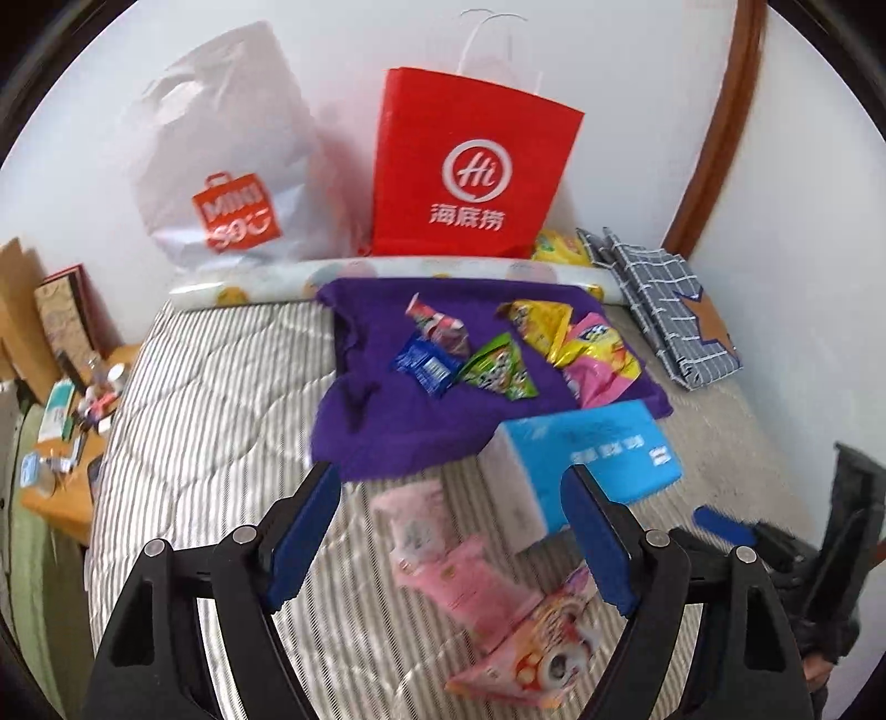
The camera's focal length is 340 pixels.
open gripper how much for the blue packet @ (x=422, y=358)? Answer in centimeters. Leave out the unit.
3.7

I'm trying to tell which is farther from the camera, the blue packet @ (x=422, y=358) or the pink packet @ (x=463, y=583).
blue packet

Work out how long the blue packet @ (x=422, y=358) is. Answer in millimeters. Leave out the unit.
58

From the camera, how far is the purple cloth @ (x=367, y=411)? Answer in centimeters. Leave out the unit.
27.8

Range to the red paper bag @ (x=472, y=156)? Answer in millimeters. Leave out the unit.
340

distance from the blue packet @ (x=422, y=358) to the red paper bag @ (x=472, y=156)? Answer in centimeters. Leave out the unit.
24.9

